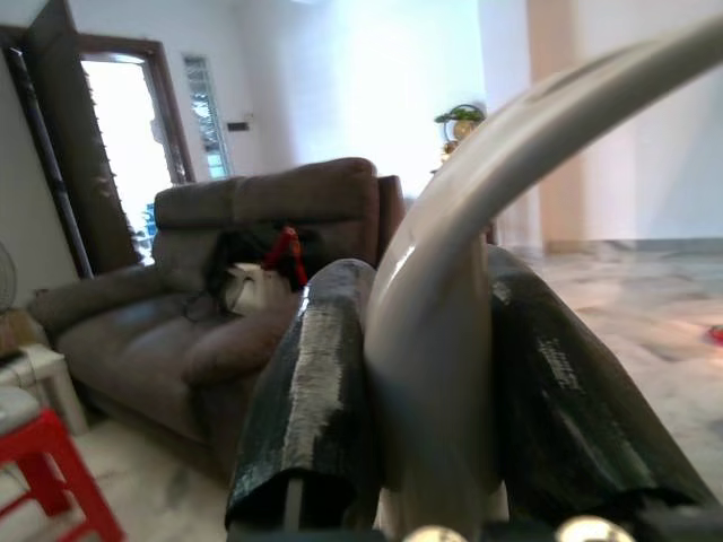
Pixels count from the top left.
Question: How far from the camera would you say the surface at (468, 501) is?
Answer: Its depth is about 6.8 centimetres.

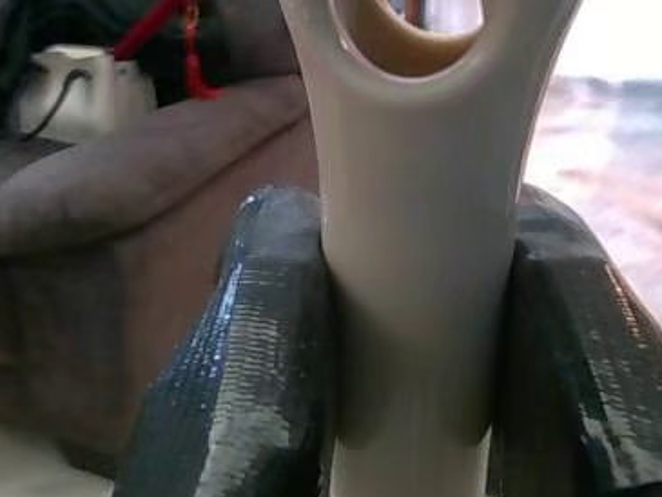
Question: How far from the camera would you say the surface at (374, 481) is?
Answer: Its depth is about 8.8 centimetres.

